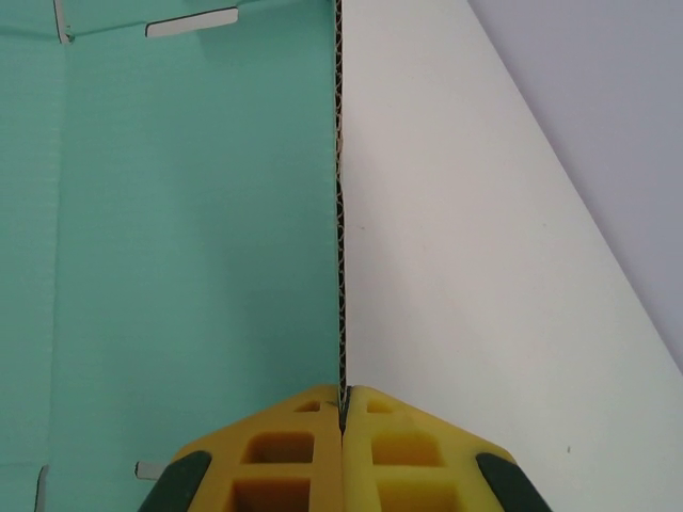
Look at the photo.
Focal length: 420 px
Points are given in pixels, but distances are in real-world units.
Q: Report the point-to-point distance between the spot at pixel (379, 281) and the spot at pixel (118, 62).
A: 18.8 cm
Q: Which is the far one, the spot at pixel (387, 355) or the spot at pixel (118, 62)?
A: The spot at pixel (387, 355)
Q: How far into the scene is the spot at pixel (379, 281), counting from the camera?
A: 28.1 cm
